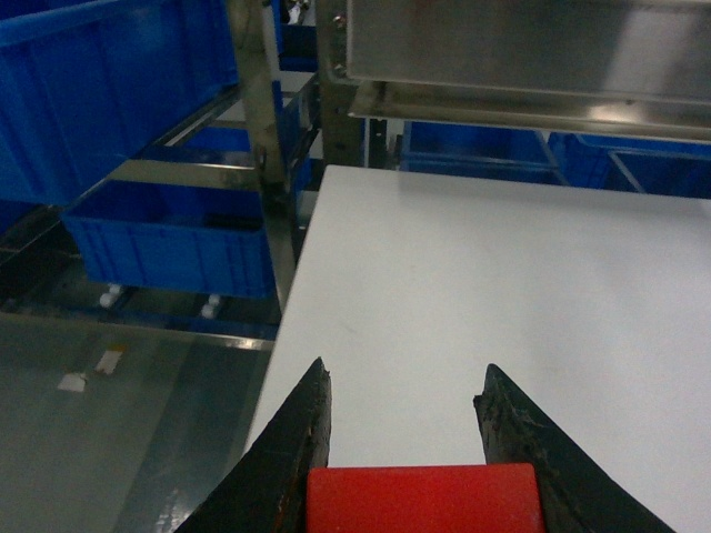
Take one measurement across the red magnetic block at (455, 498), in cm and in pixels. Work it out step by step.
Real span ≈ 3.7 cm
Endpoints: (307, 498), (539, 498)
Apparent span = 539 − 307 = 232 px
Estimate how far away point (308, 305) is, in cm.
35.0
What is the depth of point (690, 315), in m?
0.350
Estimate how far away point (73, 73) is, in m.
0.440
